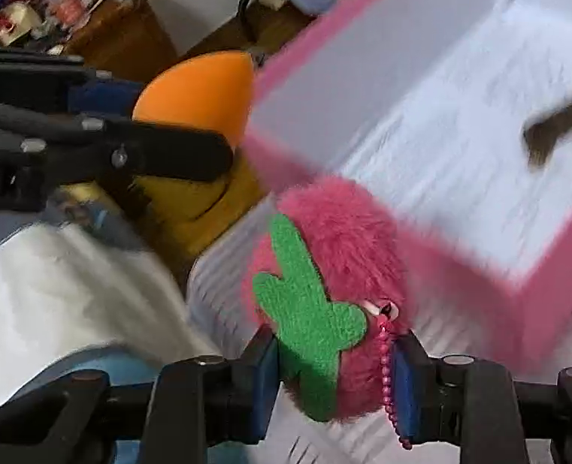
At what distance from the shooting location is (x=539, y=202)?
1.068 ft

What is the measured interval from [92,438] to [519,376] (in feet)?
0.839

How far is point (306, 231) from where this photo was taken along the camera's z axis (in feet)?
0.454

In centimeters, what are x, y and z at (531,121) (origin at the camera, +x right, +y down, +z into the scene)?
(17.2, -7.8, 36.4)

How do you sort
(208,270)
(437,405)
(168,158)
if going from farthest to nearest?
(208,270), (168,158), (437,405)

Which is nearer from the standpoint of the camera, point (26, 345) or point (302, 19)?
point (26, 345)

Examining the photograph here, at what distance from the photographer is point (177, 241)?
1370 mm

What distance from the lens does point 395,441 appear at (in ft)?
0.922

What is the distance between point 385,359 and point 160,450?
70 mm

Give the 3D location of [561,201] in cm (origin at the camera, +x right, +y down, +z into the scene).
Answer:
(17.1, -1.8, 32.0)

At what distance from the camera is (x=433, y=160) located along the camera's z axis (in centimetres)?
37.8

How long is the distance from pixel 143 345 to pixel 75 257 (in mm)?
209

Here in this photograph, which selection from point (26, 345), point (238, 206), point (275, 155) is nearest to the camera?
point (275, 155)

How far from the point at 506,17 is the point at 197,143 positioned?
373 millimetres

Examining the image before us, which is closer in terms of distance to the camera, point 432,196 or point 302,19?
point 432,196

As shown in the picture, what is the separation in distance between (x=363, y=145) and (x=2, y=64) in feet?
0.895

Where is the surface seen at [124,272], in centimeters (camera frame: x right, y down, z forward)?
(-29.5, 7.4, 99.4)

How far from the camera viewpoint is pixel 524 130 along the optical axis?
35.0cm

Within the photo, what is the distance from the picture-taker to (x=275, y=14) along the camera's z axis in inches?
69.77

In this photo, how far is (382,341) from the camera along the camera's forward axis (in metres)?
0.128

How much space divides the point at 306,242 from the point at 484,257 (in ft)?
0.713

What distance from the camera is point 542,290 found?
0.699 ft
